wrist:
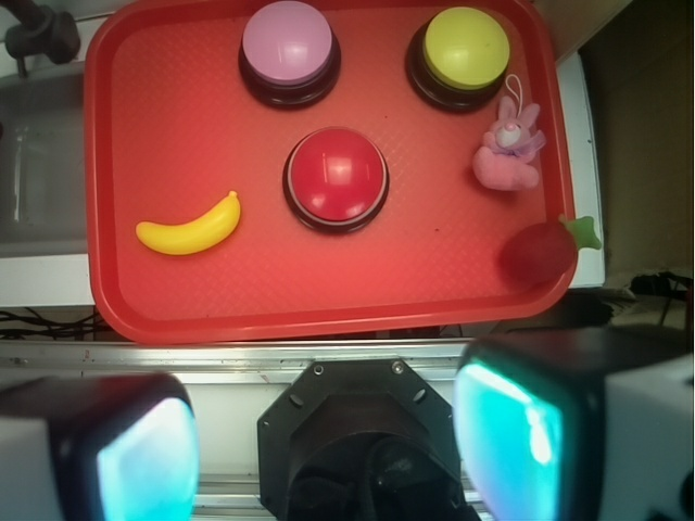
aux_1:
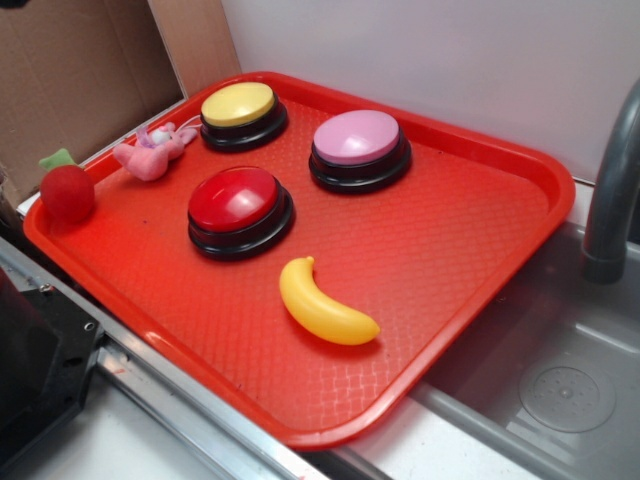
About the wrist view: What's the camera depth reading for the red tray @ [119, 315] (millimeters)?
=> around 288 mm
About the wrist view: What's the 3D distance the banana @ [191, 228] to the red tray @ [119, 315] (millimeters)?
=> around 96 mm
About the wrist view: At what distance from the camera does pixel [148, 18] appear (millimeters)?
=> around 295 mm
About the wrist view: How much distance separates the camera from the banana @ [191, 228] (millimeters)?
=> around 278 mm
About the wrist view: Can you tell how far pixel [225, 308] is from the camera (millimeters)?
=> around 297 mm
